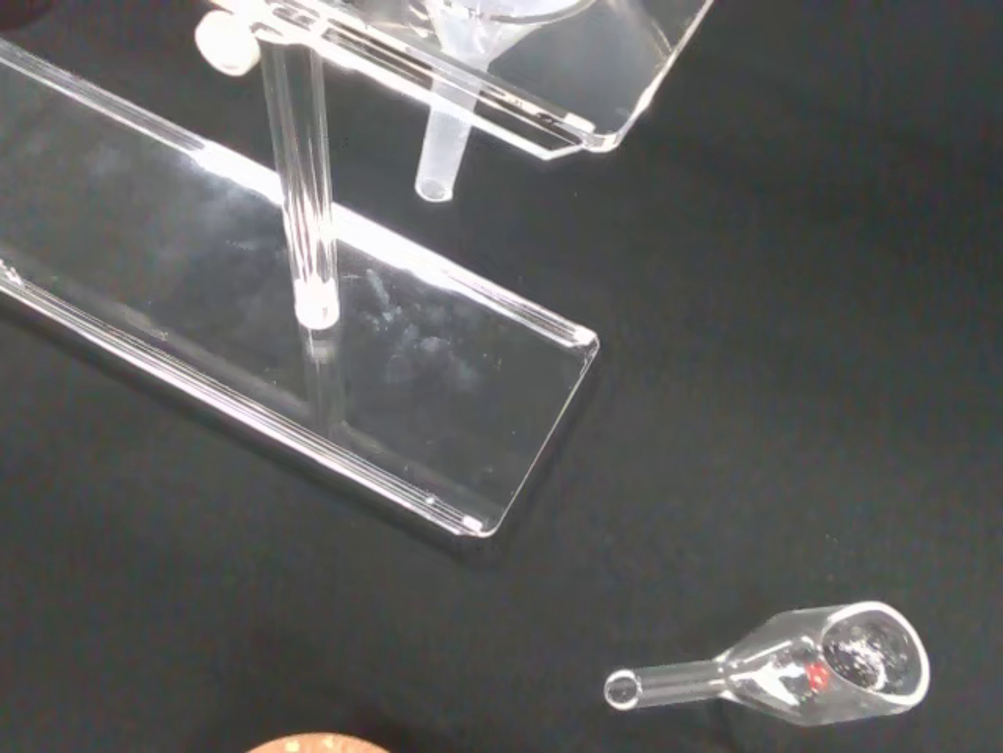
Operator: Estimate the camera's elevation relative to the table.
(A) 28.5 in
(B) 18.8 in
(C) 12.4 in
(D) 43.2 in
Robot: C
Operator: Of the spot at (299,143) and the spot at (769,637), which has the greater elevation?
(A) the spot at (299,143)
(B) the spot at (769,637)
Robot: A
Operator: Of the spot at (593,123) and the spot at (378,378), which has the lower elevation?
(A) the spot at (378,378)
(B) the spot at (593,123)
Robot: A
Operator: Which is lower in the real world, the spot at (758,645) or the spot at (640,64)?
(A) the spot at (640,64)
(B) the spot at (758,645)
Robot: B
